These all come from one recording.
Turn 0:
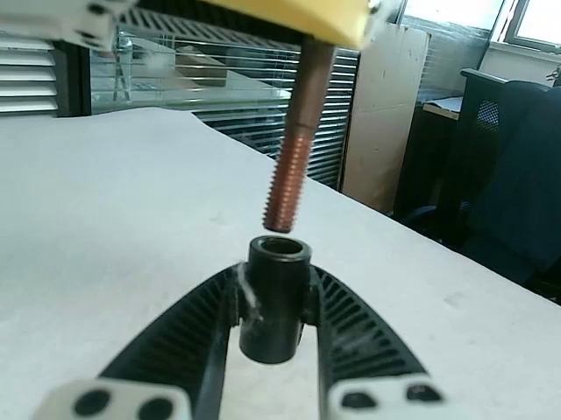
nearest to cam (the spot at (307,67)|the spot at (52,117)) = the spot at (307,67)
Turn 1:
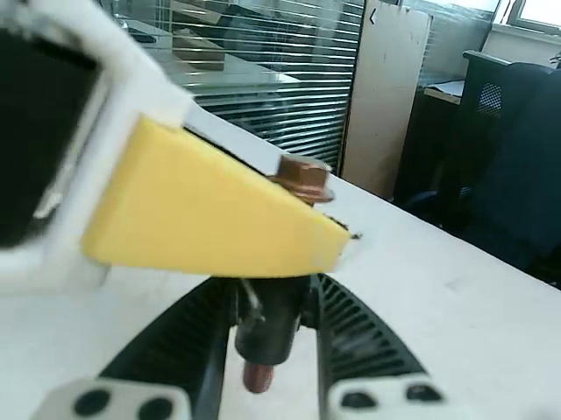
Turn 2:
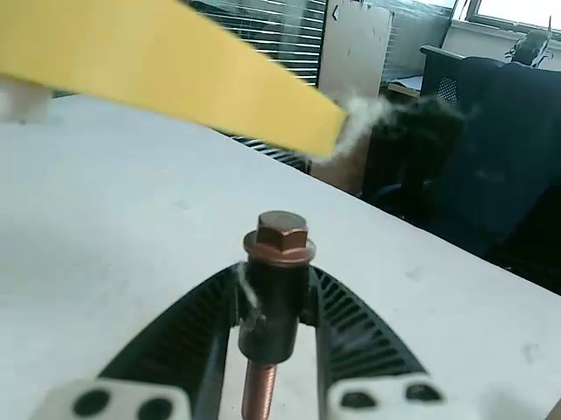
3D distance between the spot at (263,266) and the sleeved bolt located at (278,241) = 9 millimeters
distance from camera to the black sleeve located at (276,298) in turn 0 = 125 millimeters
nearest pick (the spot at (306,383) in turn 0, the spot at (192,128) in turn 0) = the spot at (306,383) in turn 0
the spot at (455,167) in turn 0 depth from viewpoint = 669 millimeters
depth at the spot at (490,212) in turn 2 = 494 millimeters
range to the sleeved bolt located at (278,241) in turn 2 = 125 millimeters
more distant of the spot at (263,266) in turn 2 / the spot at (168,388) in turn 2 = the spot at (263,266) in turn 2
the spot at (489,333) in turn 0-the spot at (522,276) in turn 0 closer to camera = the spot at (489,333) in turn 0
